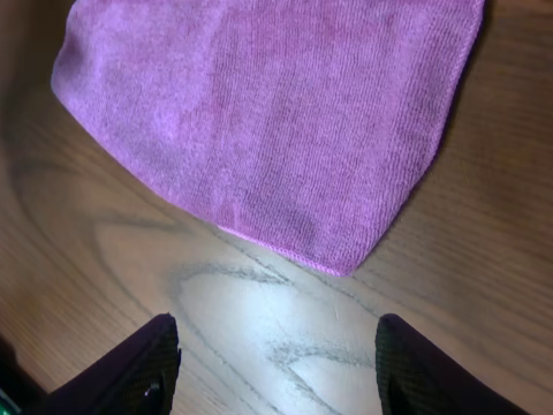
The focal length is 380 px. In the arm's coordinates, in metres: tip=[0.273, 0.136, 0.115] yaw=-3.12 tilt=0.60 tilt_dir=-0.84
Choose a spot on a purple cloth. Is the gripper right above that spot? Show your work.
Purple cloth: pixel (265, 104)
Where the gripper would land: (365, 271)
Gap right in the image ≈ -0.061 m
Gap up in the image ≈ 0.099 m
Image right, in the arm's axes = (cos(yaw), sin(yaw)) = (cos(-3.12), sin(-3.12)) = (-1.000, -0.022)
Image up, in the arm's axes = (-sin(yaw), cos(yaw)) = (0.022, -1.000)
Move = gap right * image right + gap up * image up = -0.061 * (-1.000, -0.022) + 0.099 * (0.022, -1.000) = (0.063, -0.098) m
Goal = tip + move = (0.273, 0.136) + (0.063, -0.098) = (0.336, 0.038) m
Length of the move = sqrt(0.063^2 + (-0.098)^2) = 0.117 m
Lined up (within 0.02 m)? 0.117 >= 0.02, so no
